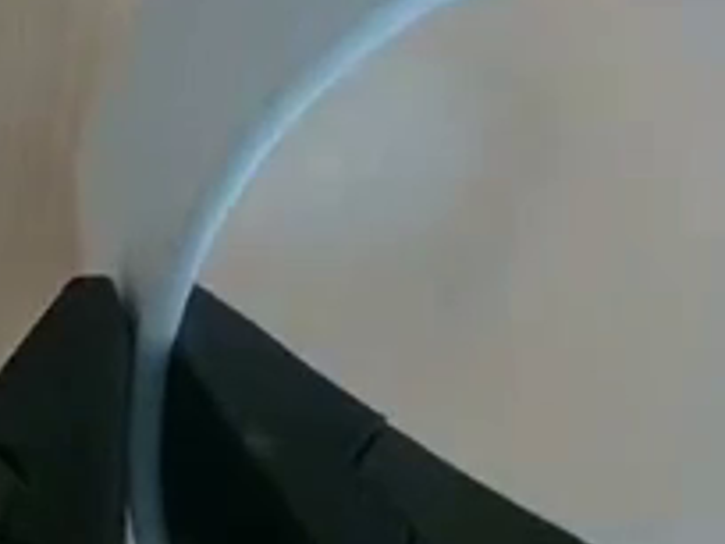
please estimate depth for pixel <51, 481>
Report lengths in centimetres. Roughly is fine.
7

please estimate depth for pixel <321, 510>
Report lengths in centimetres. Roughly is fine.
7

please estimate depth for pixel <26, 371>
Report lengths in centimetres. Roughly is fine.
8

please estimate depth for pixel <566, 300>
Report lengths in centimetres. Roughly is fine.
16

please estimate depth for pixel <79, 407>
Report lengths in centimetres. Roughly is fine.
8

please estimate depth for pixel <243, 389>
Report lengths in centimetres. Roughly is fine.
8

